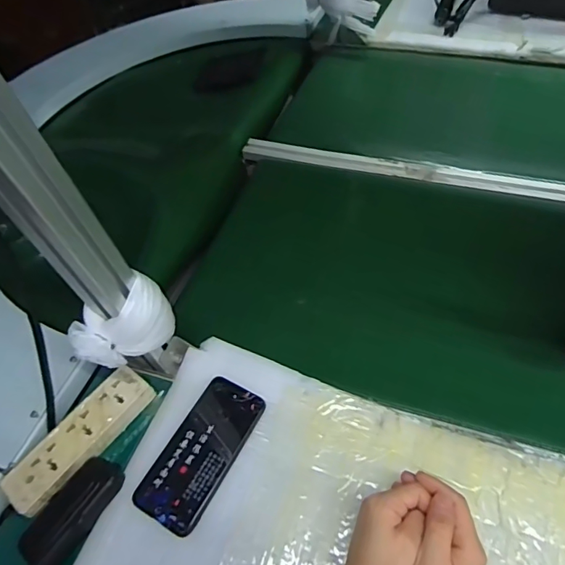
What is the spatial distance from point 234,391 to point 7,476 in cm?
25.4

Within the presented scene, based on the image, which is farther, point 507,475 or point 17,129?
point 507,475

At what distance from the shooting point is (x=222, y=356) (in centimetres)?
58.4

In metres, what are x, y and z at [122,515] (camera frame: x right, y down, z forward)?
(-0.165, 0.242, 0.507)

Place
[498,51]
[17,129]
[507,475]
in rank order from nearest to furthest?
[17,129] → [507,475] → [498,51]

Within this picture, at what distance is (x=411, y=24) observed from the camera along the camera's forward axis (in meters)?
1.062

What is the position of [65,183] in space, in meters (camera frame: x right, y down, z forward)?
(-0.173, -0.081, 0.377)

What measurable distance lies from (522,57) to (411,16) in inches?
11.98

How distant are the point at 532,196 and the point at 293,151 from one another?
1.422 feet

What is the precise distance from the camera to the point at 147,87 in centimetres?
108.3

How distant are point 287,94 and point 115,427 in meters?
0.807

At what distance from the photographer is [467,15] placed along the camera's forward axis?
103.0cm

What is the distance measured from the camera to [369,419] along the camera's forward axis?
524 millimetres

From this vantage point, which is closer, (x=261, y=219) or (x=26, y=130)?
(x=26, y=130)

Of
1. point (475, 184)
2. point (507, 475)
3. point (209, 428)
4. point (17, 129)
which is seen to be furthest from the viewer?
point (475, 184)

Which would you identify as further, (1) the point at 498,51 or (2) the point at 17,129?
(1) the point at 498,51

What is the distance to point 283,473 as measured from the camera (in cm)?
51.0

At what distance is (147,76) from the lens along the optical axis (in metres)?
1.082

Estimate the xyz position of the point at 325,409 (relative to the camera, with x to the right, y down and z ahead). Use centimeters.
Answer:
(5.2, 14.7, 53.7)

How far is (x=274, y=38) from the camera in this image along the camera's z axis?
1085 mm

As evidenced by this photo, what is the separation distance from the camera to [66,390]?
1.946ft

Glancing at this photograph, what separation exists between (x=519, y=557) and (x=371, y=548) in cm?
16.2

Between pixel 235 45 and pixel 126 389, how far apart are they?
2.951 ft
